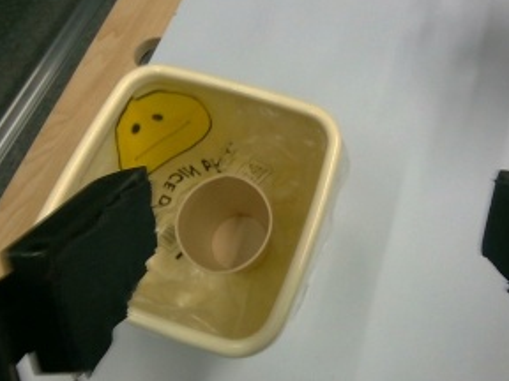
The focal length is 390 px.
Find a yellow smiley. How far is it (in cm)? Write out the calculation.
Pixel: (165, 124)
Edge pixels: (119, 149), (199, 101)
Apparent size = √((199 − 119)² + (149 − 101)²) = 93 px
True size ≈ 6.9 cm
Depth = focal length × true size ÷ apparent size = 390 × 6.9 ÷ 93 = 28.9 cm
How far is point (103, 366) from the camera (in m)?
0.33
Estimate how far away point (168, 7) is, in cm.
50.0
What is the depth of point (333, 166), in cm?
23.0
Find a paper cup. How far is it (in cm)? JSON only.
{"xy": [223, 217], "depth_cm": 35.3}
